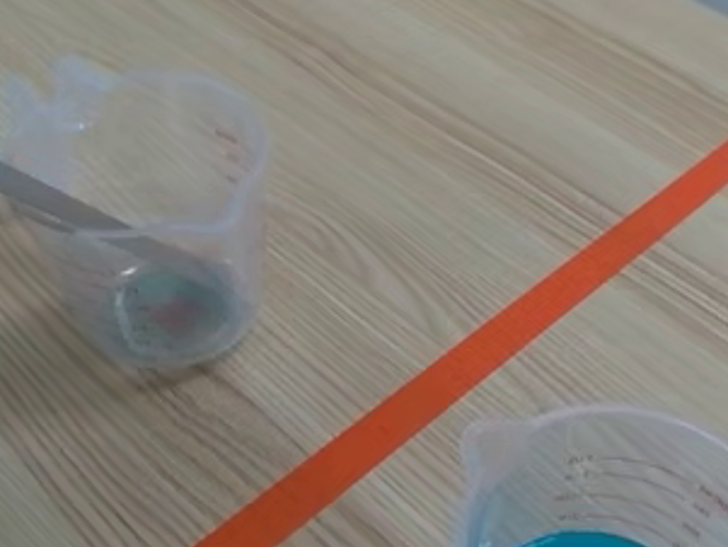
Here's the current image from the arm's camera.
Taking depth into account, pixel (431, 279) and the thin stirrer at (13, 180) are 174 mm apart.
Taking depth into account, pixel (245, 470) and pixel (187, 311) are 62 mm apart.
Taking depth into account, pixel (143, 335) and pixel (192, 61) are 226 mm apart.
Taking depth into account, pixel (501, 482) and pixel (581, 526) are 48 mm apart.
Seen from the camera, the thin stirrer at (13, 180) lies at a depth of 341 mm.
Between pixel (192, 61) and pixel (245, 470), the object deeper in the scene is pixel (192, 61).
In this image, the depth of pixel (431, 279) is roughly 420 mm.
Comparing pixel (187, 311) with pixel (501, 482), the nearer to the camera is pixel (501, 482).
